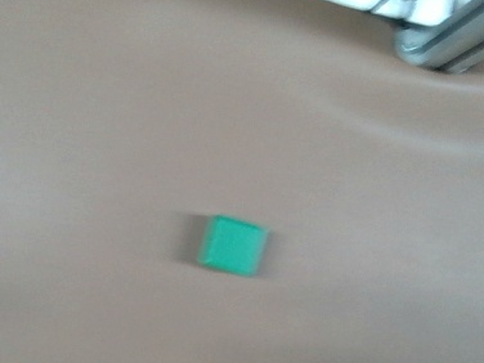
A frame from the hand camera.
- I'm curious how wide the green cube seen at (234, 241) is. Roughly is fine.
- 56 mm.
- What's the distance from my viewpoint to the green cube seen at (234, 241)? Roughly is fine.
- 482 mm.
